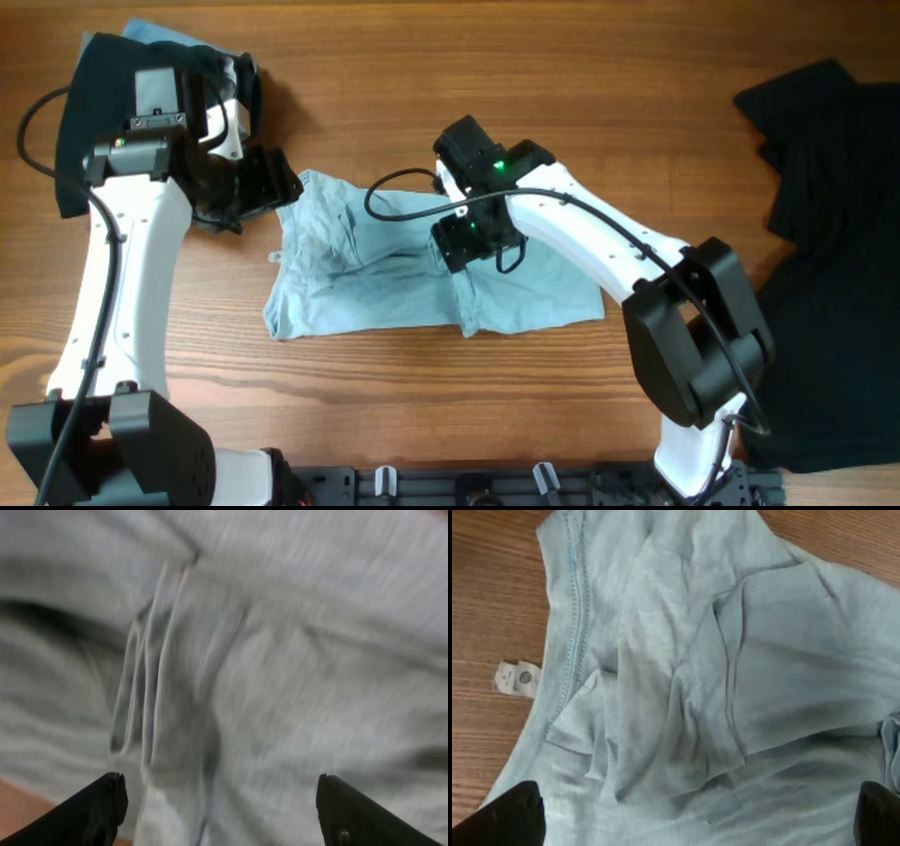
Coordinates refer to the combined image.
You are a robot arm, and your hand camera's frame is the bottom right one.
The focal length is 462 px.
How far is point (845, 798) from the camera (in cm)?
31.8
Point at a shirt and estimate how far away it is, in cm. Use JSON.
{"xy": [788, 669], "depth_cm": 28.5}
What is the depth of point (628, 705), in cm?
25.7
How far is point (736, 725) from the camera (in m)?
0.277
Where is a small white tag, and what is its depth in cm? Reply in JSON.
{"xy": [515, 678], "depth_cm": 23.6}
